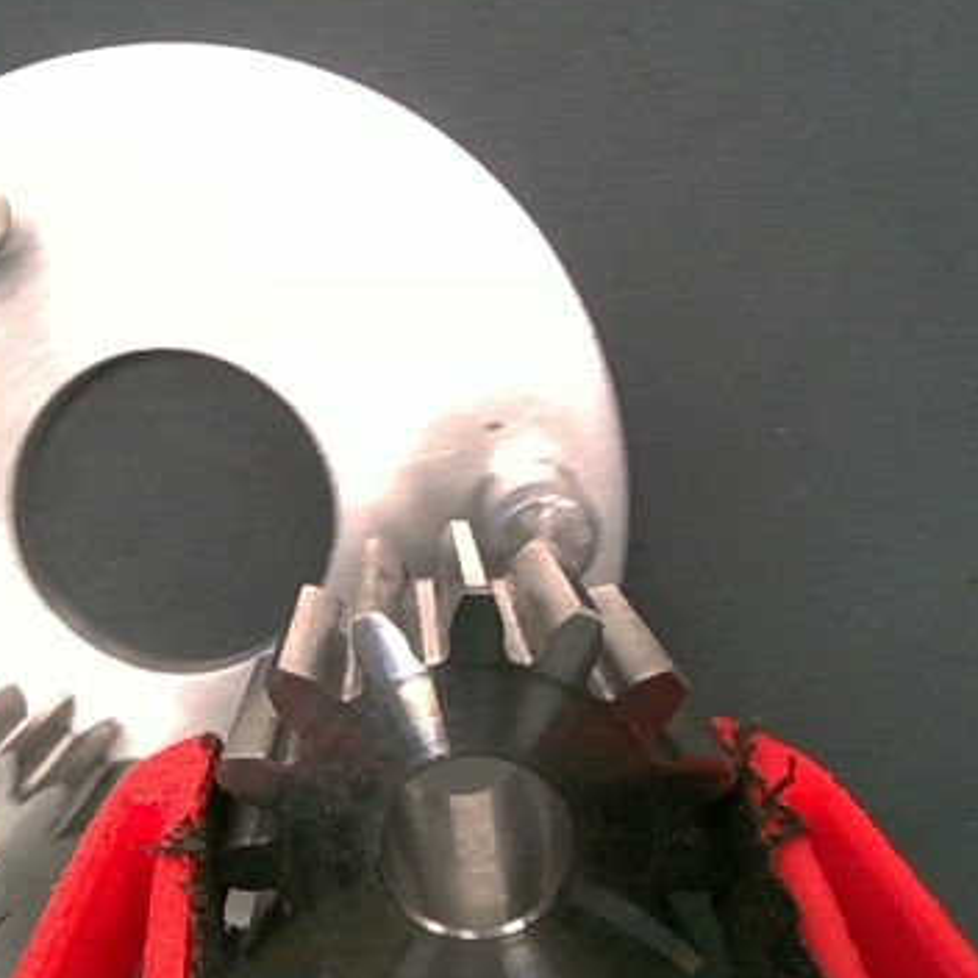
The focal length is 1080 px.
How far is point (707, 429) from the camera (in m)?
0.162
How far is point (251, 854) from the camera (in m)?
0.084
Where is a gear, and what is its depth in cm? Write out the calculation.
Position in the image: (476, 784)
Edges: (267, 939), (675, 674)
Apparent size = √((675 - 267)² + (939 - 674)²) = 487 px
True size ≈ 3.9 cm
Depth = focal length × true size / apparent size = 1080 × 3.9 / 487 = 8.6 cm
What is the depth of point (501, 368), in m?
0.156
